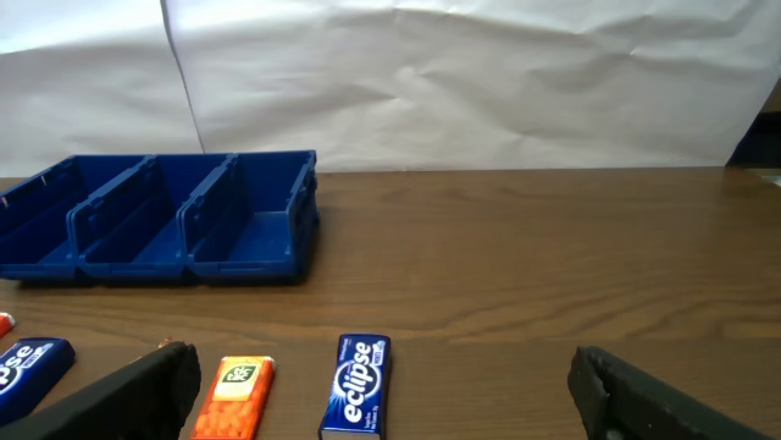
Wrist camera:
Question: Which sits nearest the claw tips: the blue pack at pixel (354,417) or the orange box at pixel (232,411)?
Answer: the blue pack

